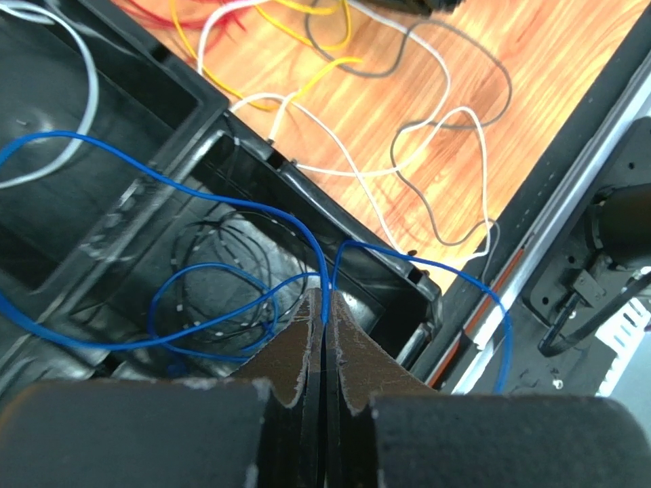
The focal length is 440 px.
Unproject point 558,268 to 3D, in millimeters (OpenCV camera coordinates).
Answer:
(179, 19, 336)

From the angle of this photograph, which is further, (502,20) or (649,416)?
(649,416)

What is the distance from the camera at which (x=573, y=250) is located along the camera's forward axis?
0.34 m

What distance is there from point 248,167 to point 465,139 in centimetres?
18.2

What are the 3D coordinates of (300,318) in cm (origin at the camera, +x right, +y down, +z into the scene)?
(-0.6, 1.9, 11.4)

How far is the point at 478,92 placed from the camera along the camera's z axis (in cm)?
32.9

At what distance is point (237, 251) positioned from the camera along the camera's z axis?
0.889 feet

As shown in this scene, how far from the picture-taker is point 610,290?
0.34m

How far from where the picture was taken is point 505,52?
33.7 centimetres

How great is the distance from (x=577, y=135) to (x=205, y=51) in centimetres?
29.9

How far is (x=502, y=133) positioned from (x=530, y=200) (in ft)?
0.19

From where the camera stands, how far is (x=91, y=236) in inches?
6.82

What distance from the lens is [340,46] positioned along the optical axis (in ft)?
0.98

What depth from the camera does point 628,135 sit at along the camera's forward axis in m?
0.36

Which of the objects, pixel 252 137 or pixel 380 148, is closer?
pixel 252 137

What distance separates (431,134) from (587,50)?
168mm

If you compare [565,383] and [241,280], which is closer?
[241,280]
